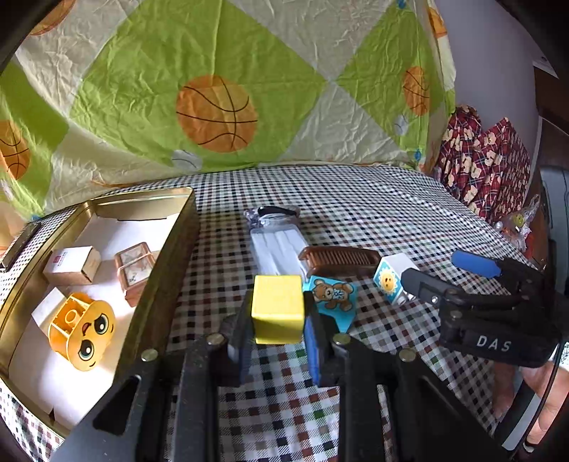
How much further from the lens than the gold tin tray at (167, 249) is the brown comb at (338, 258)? 1.0 inches
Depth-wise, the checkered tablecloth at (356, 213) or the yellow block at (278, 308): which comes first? The yellow block
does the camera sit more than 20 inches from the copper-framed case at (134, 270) No
